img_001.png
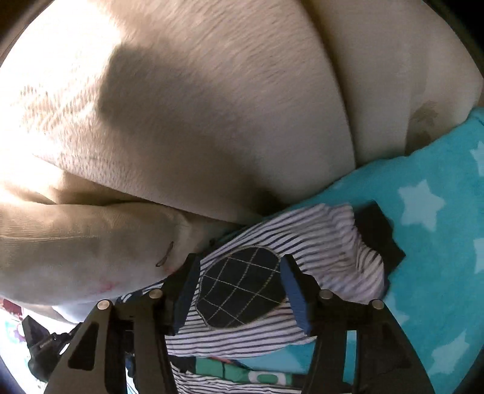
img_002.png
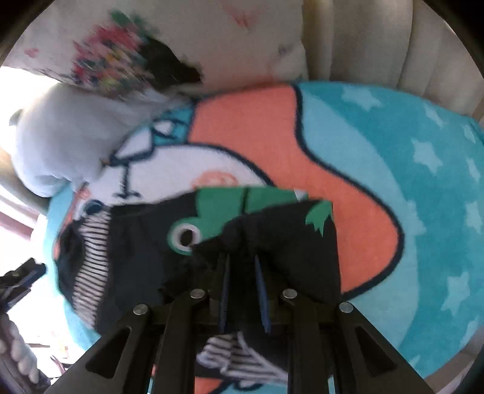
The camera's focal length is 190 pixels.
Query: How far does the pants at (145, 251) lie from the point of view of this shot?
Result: 16.0 cm
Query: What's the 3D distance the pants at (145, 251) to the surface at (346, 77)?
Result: 33.6 cm
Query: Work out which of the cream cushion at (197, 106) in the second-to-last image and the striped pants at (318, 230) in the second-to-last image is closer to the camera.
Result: the cream cushion
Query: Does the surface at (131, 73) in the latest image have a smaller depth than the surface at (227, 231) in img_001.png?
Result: yes
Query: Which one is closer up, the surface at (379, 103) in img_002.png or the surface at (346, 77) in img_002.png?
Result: the surface at (379, 103) in img_002.png
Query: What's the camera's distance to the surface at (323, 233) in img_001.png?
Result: 15.9 cm
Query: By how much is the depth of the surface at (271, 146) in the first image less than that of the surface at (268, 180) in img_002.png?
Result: 5.1 cm
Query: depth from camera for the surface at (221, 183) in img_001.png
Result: 13.3 cm
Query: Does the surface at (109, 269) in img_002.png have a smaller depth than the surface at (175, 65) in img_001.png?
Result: no
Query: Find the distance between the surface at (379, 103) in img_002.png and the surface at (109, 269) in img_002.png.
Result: 38.9 cm
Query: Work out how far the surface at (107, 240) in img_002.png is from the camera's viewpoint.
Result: 17.6 cm
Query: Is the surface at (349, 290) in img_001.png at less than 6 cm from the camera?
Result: no
